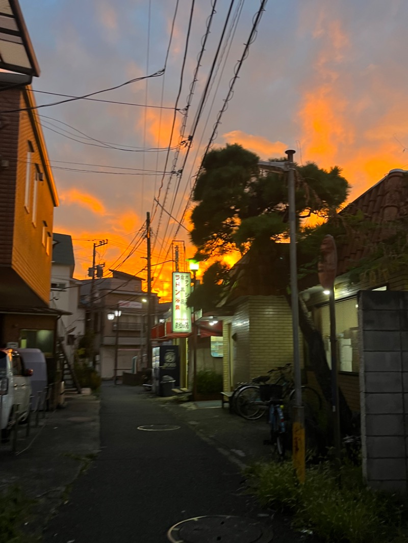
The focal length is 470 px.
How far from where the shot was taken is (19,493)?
5.89 metres

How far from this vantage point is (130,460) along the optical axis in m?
8.20

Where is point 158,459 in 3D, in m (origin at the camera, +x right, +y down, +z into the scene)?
(-0.79, 3.27, 8.25)

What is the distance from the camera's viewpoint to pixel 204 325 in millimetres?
20328

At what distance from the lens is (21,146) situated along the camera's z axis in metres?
11.5

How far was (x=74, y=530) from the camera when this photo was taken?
489 centimetres

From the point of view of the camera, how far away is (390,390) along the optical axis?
566 centimetres

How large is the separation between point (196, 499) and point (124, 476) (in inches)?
61.7

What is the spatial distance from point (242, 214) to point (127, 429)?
6044 mm

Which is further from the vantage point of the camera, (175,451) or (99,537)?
(175,451)

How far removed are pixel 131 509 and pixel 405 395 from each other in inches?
137

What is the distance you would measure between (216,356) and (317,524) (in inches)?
613

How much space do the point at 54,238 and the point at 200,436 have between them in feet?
97.2

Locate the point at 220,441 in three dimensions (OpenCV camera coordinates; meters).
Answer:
(0.33, 3.55, 9.87)

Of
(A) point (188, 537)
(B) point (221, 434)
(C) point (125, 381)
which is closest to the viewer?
(A) point (188, 537)

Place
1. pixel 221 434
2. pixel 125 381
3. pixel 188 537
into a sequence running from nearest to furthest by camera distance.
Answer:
pixel 188 537 → pixel 221 434 → pixel 125 381

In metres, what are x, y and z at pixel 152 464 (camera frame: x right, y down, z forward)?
(-0.84, 3.19, 7.82)

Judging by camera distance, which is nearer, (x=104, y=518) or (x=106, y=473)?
(x=104, y=518)

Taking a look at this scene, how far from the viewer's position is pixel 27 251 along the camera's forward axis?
41.4 feet

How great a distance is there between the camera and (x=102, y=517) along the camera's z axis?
17.2 ft

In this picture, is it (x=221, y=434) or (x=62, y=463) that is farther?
(x=221, y=434)

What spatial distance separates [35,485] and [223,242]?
6962 mm

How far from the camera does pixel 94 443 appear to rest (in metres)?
9.79
